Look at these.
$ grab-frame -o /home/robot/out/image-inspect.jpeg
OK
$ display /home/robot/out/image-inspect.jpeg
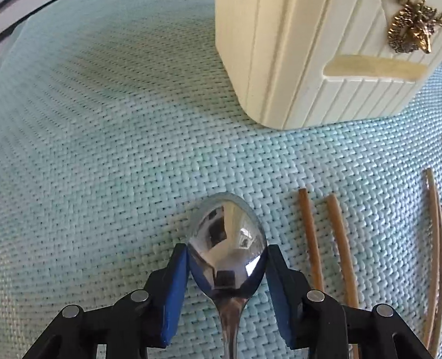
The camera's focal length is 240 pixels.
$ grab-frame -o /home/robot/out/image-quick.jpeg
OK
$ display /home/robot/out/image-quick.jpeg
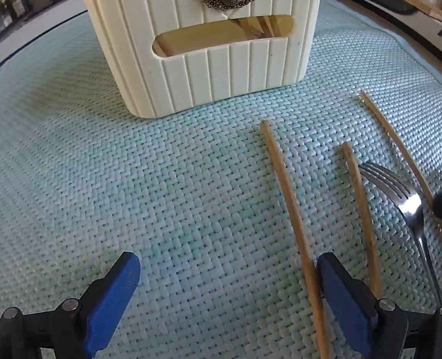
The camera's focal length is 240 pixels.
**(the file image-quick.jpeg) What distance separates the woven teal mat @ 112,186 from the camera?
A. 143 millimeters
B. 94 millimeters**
A. 143 millimeters

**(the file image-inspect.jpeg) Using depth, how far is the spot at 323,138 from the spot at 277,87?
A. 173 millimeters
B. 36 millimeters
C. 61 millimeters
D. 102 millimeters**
C. 61 millimeters

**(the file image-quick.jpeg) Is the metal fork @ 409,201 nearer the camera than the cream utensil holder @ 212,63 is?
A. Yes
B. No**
A. Yes

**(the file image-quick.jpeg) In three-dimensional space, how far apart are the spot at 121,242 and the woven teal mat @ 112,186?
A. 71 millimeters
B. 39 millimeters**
B. 39 millimeters

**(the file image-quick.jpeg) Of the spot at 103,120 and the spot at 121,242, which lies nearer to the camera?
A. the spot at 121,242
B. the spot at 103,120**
A. the spot at 121,242

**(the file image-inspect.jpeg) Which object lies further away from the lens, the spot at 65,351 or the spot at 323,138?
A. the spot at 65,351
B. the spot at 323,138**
B. the spot at 323,138

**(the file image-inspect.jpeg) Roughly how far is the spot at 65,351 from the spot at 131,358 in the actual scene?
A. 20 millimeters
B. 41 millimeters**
A. 20 millimeters

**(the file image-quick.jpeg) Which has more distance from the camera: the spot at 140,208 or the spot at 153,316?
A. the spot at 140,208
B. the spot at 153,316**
A. the spot at 140,208

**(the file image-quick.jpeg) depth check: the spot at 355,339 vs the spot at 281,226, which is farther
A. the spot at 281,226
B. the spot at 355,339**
A. the spot at 281,226

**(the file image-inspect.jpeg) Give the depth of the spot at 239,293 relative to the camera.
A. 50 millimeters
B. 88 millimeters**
B. 88 millimeters

